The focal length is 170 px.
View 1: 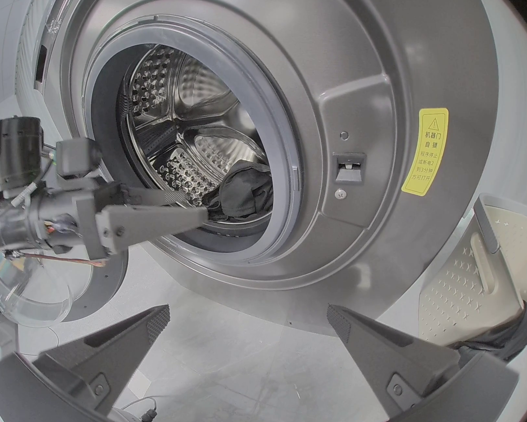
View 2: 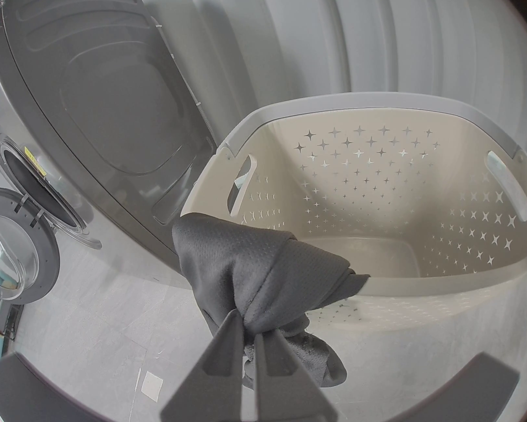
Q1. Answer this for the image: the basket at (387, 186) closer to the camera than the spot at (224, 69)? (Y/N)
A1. Y.

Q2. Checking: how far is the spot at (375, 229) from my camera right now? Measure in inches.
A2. 15.0

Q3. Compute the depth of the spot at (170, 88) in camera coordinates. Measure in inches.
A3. 12.5

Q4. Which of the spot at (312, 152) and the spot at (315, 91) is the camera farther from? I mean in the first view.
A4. spot at (312, 152)

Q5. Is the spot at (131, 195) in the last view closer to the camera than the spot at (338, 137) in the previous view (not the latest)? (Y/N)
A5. N.

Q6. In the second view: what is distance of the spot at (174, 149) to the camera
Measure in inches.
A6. 13.2

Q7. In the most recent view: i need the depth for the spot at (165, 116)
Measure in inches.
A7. 12.1

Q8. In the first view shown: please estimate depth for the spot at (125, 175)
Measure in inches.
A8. 9.8

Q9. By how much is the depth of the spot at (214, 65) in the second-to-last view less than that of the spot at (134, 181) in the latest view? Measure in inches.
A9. 6.0

